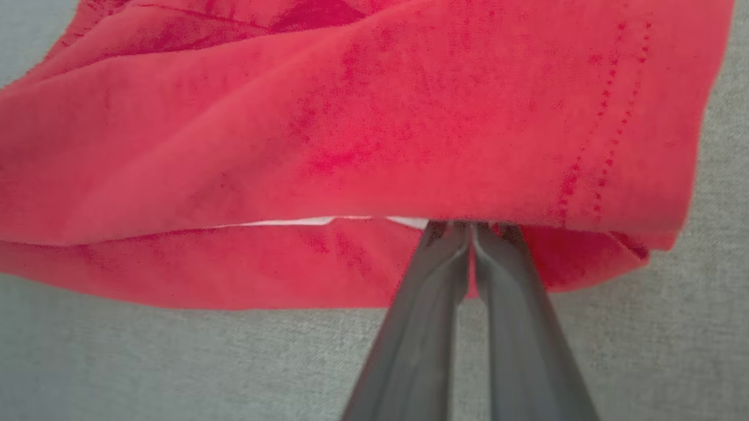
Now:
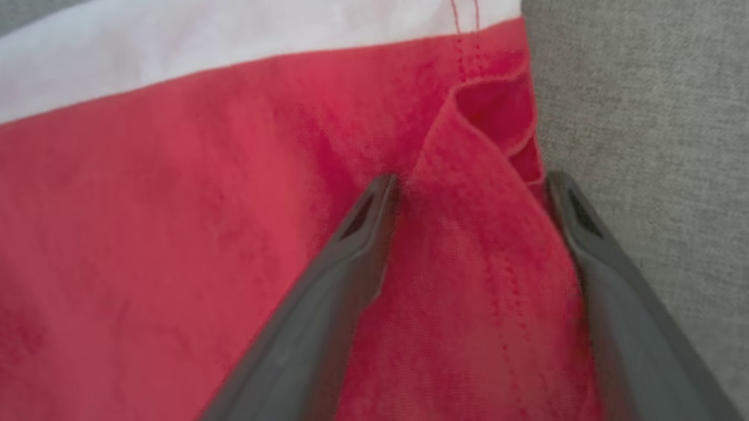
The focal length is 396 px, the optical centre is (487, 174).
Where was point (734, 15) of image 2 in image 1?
out of view
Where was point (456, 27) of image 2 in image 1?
out of view
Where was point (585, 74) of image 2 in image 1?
out of view
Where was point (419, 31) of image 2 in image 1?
out of view
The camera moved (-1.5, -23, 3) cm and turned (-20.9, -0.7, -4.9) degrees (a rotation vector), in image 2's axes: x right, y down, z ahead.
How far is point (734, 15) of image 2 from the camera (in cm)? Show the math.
Match in image 1: out of view, so can't triangulate
Depth ≈ 8.8 cm
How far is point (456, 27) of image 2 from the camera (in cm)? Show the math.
Match in image 1: out of view, so can't triangulate
Depth ≈ 9.8 cm
